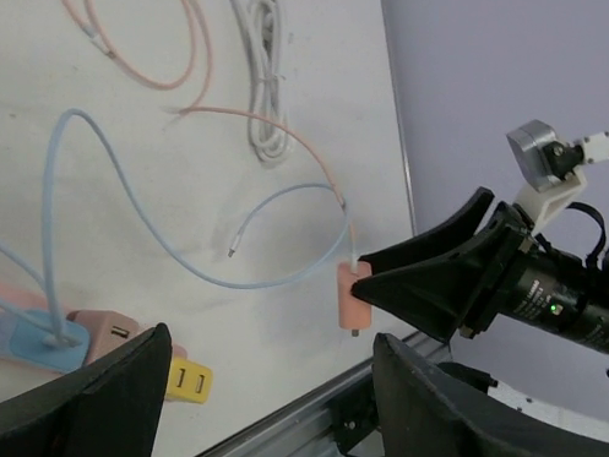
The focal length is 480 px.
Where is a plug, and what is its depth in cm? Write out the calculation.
Pixel: (189, 384)
Edge pixels: (187, 401), (192, 362)
Size in pixels = sqrt((192 - 187)^2 + (401 - 362)^2) = 39 px
Physical size ≈ 2.6 cm
Depth = focal length * physical size / size in pixels = 480 * 2.6 / 39 = 32.0 cm
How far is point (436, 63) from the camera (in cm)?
80.5
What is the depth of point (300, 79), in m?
0.575
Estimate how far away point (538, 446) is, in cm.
6.4
